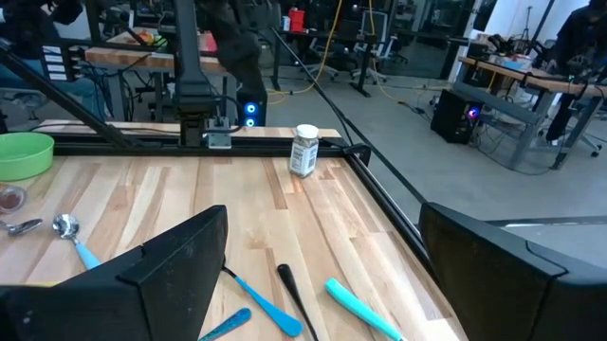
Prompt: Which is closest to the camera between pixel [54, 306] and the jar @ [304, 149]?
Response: pixel [54, 306]

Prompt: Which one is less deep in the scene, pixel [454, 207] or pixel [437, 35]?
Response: pixel [454, 207]

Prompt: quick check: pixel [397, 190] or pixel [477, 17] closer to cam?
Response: pixel [397, 190]

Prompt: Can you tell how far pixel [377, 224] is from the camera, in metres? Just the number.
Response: 0.56

